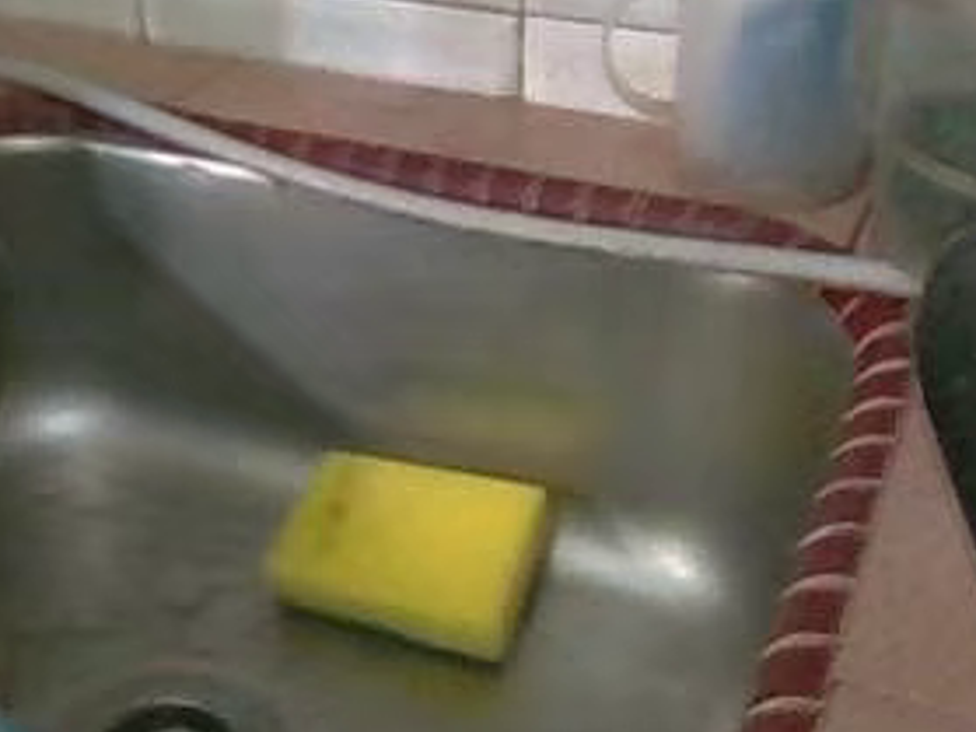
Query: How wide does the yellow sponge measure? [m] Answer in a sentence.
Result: That'd be about 0.066 meters.
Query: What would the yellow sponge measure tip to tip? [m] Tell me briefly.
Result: Best guess, 0.097 meters.
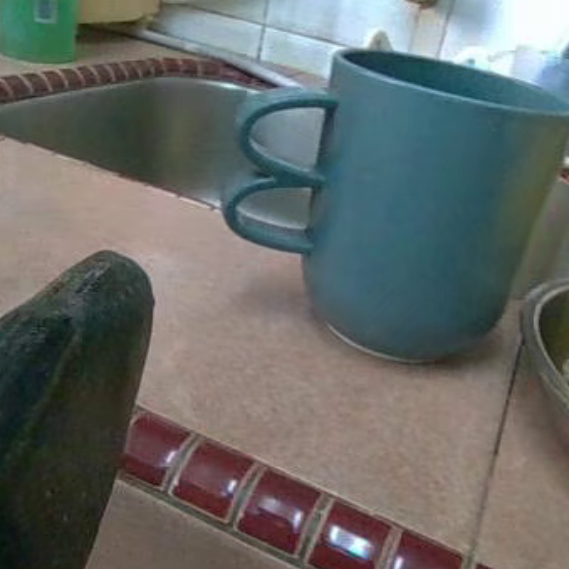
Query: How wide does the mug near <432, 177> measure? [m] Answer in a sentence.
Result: That'd be about 0.093 meters.
